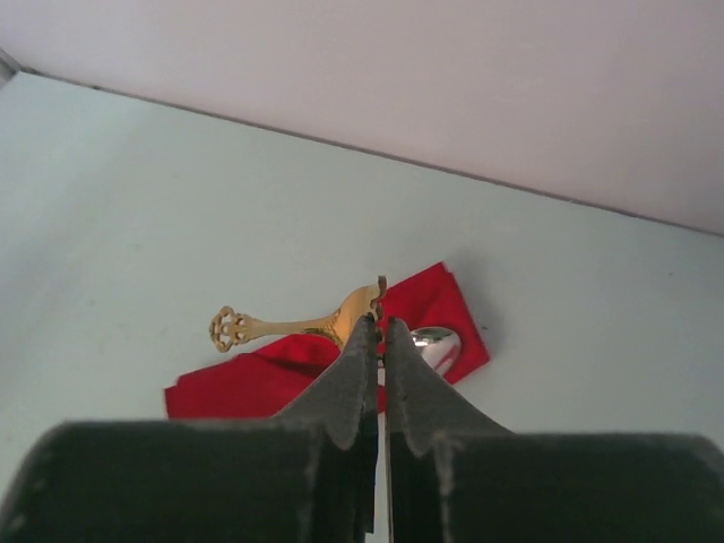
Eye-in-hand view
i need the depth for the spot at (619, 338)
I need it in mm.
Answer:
315
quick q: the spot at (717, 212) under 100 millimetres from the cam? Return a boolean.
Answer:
false
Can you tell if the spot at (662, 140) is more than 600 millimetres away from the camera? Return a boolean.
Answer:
false
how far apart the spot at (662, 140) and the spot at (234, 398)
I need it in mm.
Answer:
335
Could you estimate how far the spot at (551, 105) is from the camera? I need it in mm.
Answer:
311
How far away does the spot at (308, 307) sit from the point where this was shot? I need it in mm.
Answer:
409
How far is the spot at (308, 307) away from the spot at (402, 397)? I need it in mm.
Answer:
327
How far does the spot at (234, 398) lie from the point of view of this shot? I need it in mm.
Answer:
362
